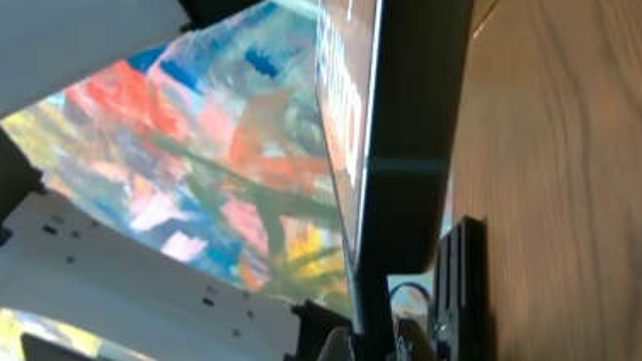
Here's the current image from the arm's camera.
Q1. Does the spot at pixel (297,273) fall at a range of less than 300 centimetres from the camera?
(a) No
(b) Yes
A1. (b)

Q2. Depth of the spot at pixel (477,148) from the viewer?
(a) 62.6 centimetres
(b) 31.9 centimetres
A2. (a)

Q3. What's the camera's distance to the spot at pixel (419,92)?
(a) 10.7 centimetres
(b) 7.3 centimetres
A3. (b)

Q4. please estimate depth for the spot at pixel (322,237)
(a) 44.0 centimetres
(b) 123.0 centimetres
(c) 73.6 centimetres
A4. (b)

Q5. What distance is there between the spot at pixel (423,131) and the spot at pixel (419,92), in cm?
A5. 0.6 centimetres.

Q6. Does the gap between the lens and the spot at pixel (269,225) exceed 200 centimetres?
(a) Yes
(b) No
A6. (b)

